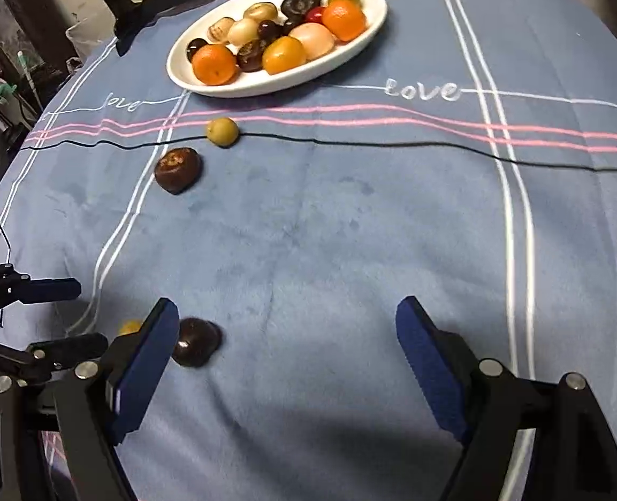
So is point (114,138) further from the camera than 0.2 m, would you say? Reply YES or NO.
YES
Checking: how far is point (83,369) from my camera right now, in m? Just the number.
0.070
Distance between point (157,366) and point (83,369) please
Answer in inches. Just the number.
1.0
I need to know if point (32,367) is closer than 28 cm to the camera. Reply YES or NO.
YES
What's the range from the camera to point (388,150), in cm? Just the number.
22.5
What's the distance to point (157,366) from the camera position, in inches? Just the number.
3.6
